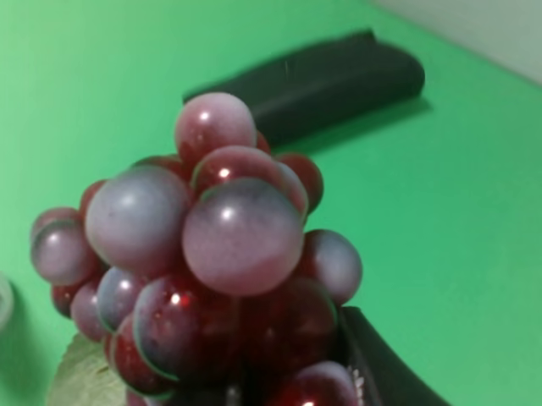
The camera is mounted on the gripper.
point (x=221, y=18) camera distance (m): 0.43
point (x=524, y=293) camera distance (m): 0.34
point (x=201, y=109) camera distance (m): 0.11
